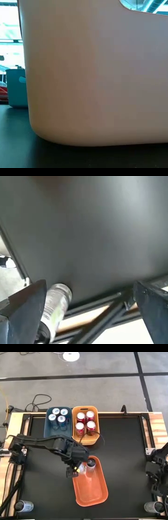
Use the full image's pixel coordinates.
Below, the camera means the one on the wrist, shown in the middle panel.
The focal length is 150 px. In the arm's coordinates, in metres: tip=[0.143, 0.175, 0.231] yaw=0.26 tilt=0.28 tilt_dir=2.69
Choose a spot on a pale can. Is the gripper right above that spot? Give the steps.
Pale can: pixel (55, 303)
Going straight down, the gripper lands at: (102, 250)
Offset right in the picture: about -0.076 m
Offset up in the picture: about -0.087 m
Picture right, in the arm's axes = (cos(yaw), sin(yaw)) = (cos(0.26), sin(0.26)) = (0.966, 0.257)
Picture up, in the arm's axes = (-sin(yaw), cos(yaw)) = (-0.257, 0.966)
Move = offset right * picture right + offset up * picture up = -0.076 * (0.966, 0.257) + (-0.087) * (-0.257, 0.966) = (-0.051, -0.104) m
New position = tip + move = (0.143, 0.175) + (-0.051, -0.104) = (0.092, 0.071) m
Distance to move = sqrt((-0.051)^2 + (-0.104)^2) = 0.116 m
Lined up (within 0.02 m)? 0.116 >= 0.02, so no
